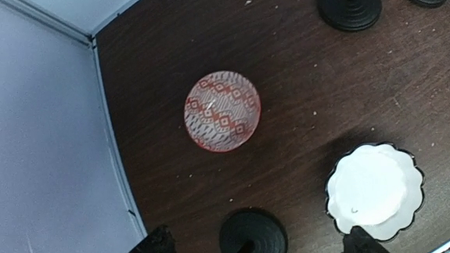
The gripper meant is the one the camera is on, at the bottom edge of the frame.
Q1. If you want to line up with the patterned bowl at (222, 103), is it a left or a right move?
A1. Left

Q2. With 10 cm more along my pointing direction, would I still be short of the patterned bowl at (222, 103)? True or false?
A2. True

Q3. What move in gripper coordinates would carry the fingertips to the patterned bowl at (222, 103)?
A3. 5.9 cm to the left, then 8.4 cm down, then 32.2 cm forward

